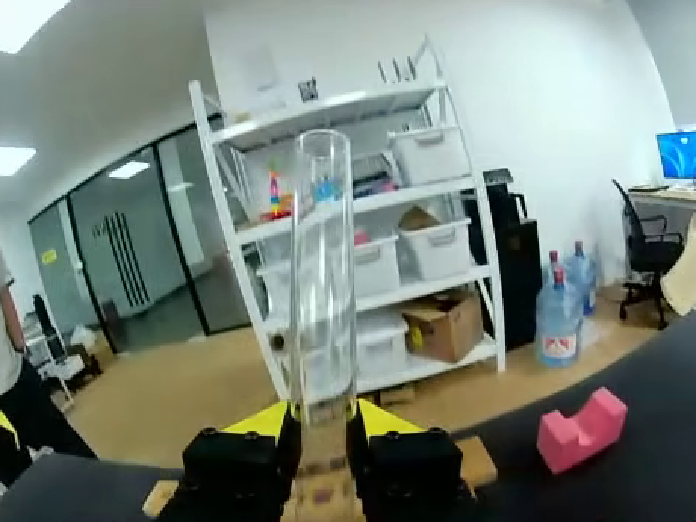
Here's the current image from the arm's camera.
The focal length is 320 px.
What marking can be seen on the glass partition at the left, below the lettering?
It has a set of dark, parallel vertical stripes.
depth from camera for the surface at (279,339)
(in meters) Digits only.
1.41
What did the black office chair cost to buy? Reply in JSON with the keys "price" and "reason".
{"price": null, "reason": "The photo can't show what the chair cost."}
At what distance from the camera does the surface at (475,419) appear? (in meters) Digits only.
1.20
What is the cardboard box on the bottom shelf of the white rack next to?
It is next to a white plastic bin.
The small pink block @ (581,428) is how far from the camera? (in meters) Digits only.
0.20
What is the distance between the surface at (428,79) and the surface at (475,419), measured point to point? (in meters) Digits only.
1.52
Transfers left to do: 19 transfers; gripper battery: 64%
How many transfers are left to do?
There are 19 transfers left to do.
